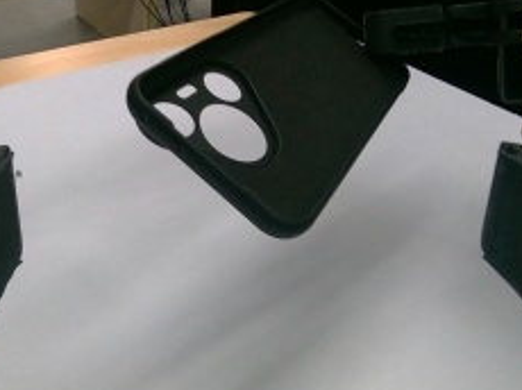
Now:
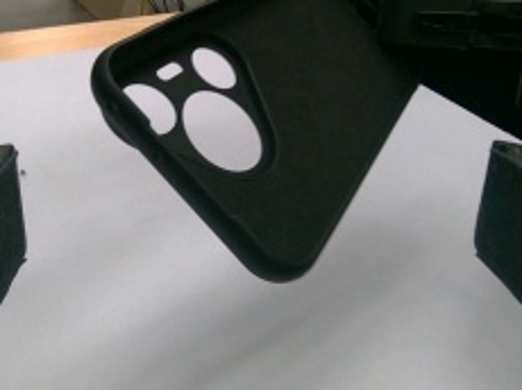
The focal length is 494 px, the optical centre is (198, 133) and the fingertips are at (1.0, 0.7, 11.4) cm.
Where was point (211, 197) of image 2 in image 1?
[228, 178]
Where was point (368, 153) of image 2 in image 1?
[358, 142]
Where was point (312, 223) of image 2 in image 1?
[311, 193]
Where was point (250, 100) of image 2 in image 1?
[255, 109]
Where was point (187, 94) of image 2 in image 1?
[202, 107]
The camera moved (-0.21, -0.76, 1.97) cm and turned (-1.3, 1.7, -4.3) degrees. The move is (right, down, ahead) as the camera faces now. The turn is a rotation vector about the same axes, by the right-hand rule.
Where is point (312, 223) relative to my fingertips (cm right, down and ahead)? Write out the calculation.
Same point in image 1: (311, 193)
Lens distortion: small
Corrected for the turn = (311, 193) rotated by (1.3, -1.7, 4.3) degrees = (291, 189)
Shift in y = 189 - 223 = -34 px
Pixels from centre = 189 - 133 = 56 px
Depth = (focal length * move down - pixels from centre * move ahead) / shift = (494 * (-0.76) - 56 * 1.97) / (-34) = (-375.44 - 110.32) / (-34) = -485.76 / (-34) = 14.3 cm
Right of the camera = (x - centre x) * depth / focal length = (312 - 198) * 14.3 / 494 = 3.3 cm
Down from the camera = (y - centre y) * depth / focal length = (223 - 133) * 14.3 / 494 = 2.6 cm
Offset = (right, down, depth) - fingertips = (3.3, 2.6, 14.3) - (1.0, 0.7, 11.4) = (2.3, 1.9, 2.9) cm
Between the fingers? no
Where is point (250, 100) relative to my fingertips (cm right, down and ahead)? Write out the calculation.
Same point in image 1: (255, 109)
Lens distortion: small
Corrected for the turn = (255, 109) rotated by (1.3, -1.7, 4.3) degrees = (242, 102)
Shift in x = 242 - 250 = -8 px, too small to triangulate
Depth: about 16.9 cm
Right of the camera = (x - centre x) * depth / focal length = (250 - 198) * 16.9 / 494 = 1.8 cm
Down from the camera = (y - centre y) * depth / focal length = (100 - 133) * 16.9 / 494 = -1.1 cm
Offset = (right, down, depth) - fingertips = (1.8, -1.1, 16.9) - (1.0, 0.7, 11.4) = (0.8, -1.8, 5.5) cm
Between the fingers? no
